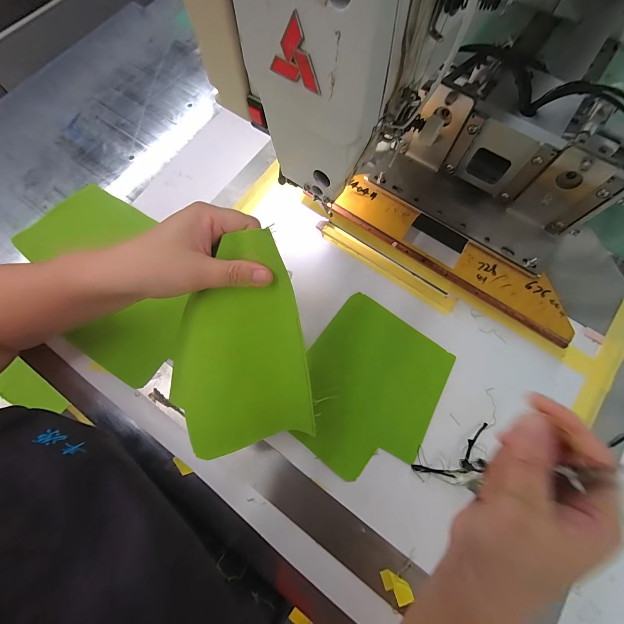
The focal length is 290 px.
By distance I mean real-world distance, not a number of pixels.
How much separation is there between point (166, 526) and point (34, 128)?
1.853 ft

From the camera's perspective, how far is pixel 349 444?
30.0 centimetres

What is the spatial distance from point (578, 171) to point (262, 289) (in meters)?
0.300

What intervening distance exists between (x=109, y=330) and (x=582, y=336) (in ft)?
1.772

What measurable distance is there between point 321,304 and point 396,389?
0.125 metres

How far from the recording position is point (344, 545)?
27.2 centimetres

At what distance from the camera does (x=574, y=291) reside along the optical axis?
0.343m

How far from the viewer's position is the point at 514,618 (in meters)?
0.150

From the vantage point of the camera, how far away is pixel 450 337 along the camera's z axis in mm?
328

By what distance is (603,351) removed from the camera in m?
0.321

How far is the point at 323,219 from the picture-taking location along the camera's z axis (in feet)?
1.228

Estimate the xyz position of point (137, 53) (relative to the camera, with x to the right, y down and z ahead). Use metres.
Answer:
(-0.282, -0.416, 0.467)

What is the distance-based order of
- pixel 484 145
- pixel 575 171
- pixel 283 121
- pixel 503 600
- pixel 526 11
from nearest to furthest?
pixel 503 600, pixel 283 121, pixel 575 171, pixel 484 145, pixel 526 11

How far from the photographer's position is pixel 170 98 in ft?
1.435

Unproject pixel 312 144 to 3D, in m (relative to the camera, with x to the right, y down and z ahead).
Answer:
(0.000, -0.137, 0.237)

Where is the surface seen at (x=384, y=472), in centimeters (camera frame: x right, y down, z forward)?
(7.4, 16.3, 29.4)

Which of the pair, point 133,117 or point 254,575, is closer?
point 254,575

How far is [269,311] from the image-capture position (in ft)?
0.733

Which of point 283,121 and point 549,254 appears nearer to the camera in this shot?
point 283,121

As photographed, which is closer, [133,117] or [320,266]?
[320,266]

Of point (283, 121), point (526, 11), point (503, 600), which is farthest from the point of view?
point (526, 11)

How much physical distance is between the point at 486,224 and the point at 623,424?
0.250 meters

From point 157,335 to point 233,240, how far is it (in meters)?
0.201
